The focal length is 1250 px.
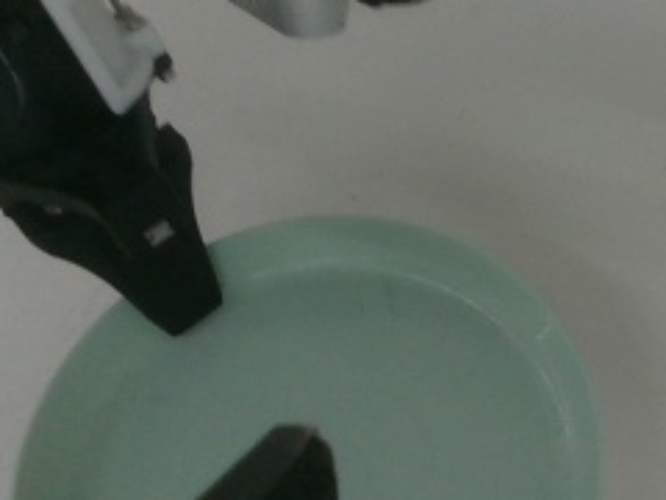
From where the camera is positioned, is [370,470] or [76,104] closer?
[76,104]

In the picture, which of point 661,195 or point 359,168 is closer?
point 661,195

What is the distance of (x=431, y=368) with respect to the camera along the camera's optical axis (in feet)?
1.515

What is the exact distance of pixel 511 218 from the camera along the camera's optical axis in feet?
1.695

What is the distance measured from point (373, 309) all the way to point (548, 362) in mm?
75

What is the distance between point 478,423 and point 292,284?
9.6 centimetres

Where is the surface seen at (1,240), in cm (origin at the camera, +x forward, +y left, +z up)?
(57.6, 14.1, 0.5)

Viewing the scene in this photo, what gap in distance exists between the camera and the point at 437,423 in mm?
447

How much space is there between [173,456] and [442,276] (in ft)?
0.376

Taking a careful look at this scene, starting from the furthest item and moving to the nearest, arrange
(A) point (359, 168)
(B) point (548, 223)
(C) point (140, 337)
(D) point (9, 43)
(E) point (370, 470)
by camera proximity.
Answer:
(A) point (359, 168), (B) point (548, 223), (C) point (140, 337), (E) point (370, 470), (D) point (9, 43)

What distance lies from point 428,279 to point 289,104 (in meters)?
0.157

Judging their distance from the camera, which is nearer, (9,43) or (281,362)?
(9,43)

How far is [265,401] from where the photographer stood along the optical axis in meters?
0.469

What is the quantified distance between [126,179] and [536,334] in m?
0.152

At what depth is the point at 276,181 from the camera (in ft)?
1.850

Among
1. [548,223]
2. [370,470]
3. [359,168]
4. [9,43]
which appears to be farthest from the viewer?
[359,168]

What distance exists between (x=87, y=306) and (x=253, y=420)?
10.8cm

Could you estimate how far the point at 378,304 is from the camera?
0.482m

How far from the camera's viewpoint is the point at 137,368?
18.71 inches

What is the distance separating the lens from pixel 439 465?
436mm

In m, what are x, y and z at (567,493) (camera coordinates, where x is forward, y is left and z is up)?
(0.411, -0.077, -0.080)

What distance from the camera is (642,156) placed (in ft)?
1.717

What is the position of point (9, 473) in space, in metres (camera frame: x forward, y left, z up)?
(0.486, 0.115, -0.080)
